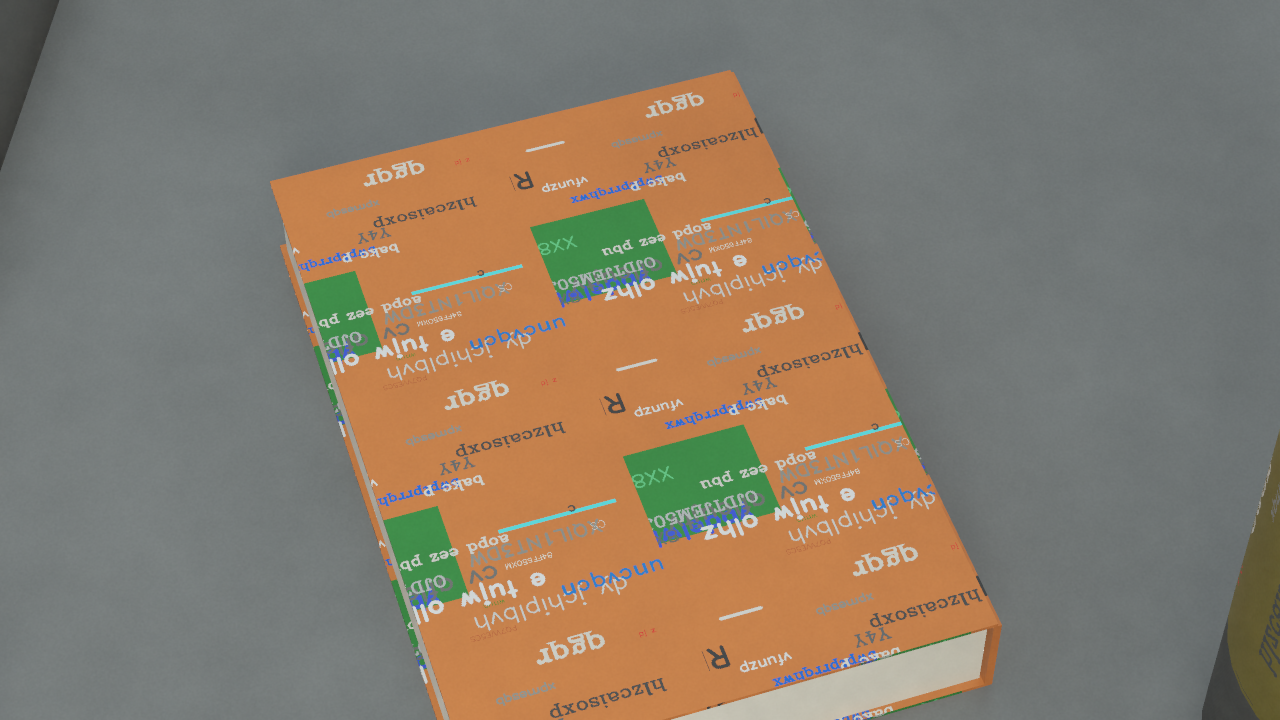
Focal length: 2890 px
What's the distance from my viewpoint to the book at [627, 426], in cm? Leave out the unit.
69.4
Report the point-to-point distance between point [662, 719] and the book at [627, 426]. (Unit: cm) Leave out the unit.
8.2
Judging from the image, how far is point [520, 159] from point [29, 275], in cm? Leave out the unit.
13.3
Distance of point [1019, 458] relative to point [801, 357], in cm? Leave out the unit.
6.2
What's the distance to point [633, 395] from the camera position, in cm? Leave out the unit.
70.0
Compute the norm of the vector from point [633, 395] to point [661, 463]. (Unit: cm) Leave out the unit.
2.2
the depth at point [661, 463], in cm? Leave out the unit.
68.7
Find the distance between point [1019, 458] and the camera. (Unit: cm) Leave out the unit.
72.0
